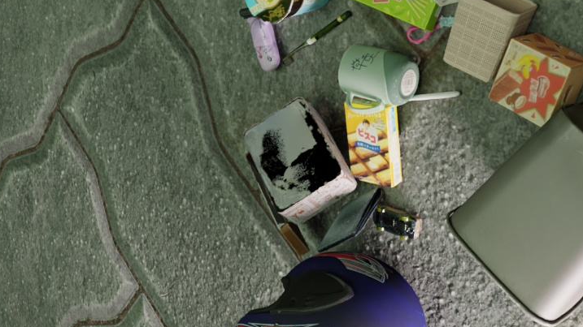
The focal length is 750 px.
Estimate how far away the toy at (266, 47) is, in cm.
134.9
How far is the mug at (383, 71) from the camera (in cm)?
117.1
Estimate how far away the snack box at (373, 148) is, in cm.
122.9
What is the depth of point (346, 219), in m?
1.232
